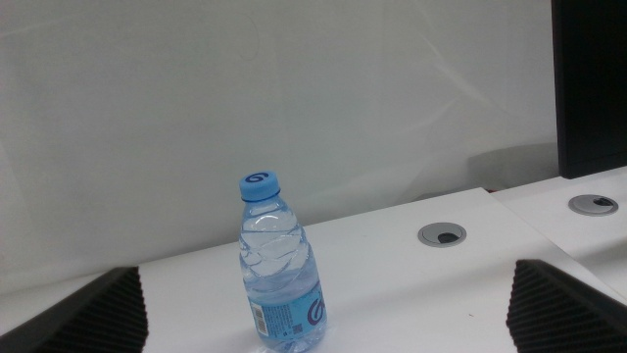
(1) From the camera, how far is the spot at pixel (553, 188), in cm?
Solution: That's 66.8cm.
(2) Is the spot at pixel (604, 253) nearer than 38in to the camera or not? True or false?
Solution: true
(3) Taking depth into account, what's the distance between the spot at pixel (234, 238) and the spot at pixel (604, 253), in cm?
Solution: 46.8cm
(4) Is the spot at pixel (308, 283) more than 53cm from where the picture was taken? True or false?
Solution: false
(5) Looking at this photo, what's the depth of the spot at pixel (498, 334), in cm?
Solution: Approximately 38.8cm.
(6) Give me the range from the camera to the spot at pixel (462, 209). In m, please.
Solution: The spot at pixel (462, 209) sits about 0.610m away.
